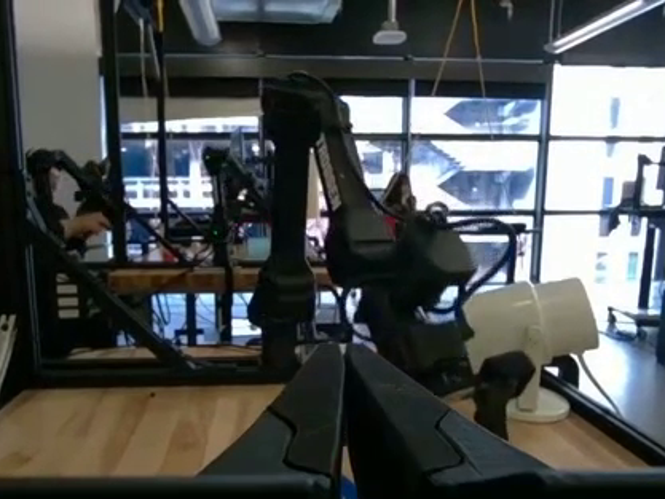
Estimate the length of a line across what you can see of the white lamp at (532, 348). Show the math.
Physical size ≈ 16.8 cm
Edge pixels: (528, 282), (537, 422)
Apparent size = √((537 - 528)² + (422 - 282)²) = 140 px
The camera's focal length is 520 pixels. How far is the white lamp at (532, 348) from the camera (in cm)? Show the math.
Depth = focal length × physical size / apparent size = 520 × 16.8 / 140 = 62.4 cm
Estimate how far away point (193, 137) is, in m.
4.153
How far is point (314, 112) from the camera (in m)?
0.596
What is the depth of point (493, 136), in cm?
422.3
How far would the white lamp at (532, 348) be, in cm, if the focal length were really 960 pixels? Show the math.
Depth = focal length × physical size / apparent size = 960 × 16.8 / 140 = 115.2 cm
